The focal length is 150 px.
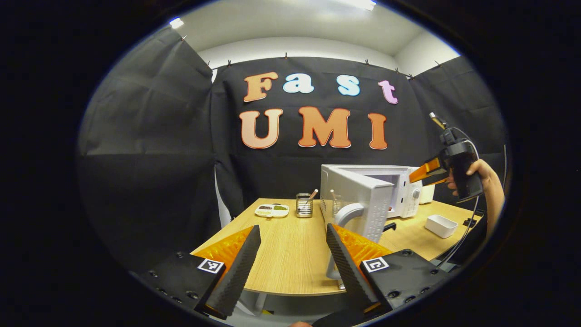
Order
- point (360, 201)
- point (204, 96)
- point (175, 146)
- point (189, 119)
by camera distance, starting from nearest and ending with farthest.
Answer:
point (360, 201), point (175, 146), point (189, 119), point (204, 96)

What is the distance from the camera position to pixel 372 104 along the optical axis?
3.026ft

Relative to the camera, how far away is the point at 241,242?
109mm

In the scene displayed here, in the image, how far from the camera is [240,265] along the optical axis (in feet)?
0.250

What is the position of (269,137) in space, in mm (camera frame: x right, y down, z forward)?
(-137, -218, 961)

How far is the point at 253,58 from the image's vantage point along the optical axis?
967mm

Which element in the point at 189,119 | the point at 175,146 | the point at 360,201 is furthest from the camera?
the point at 189,119

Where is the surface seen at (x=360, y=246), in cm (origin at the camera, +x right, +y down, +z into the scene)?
(5.9, 7.6, 9.4)

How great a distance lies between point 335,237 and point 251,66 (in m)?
1.402

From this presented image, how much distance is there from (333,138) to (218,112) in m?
0.881

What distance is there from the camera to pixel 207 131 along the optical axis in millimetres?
906

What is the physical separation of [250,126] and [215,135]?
0.275 m

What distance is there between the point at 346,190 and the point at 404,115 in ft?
4.111

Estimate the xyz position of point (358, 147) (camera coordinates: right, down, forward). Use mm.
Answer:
(489, -151, 942)

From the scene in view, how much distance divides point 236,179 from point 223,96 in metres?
0.760

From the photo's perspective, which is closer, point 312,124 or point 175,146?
point 175,146

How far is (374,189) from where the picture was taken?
13.4cm

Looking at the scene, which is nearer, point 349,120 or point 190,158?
point 190,158

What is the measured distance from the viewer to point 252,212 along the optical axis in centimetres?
64.0

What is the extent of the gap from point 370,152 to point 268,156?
729 millimetres

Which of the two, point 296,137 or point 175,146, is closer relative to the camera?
point 175,146

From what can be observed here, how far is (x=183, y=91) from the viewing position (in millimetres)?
631

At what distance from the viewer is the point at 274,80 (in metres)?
0.951
